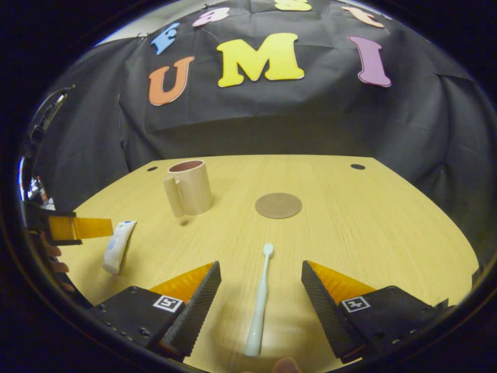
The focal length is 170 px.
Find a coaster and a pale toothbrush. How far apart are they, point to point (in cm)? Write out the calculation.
Coaster: at (279, 204), depth ≈ 32.7 cm
Pale toothbrush: at (259, 303), depth ≈ 13.3 cm
Offset in the image plane ≈ 10.5 cm
Depth offset = 32.7 - 13.3 = 19.4 cm
Distance = sqrt(offset in the image plane^2 + depth offset^2) = sqrt(10.5^2 + 19.4^2) = 22.1 cm
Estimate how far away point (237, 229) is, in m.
0.263
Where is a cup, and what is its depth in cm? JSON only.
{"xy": [189, 187], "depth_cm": 27.6}
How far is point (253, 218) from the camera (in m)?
0.290
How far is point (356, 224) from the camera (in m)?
0.250
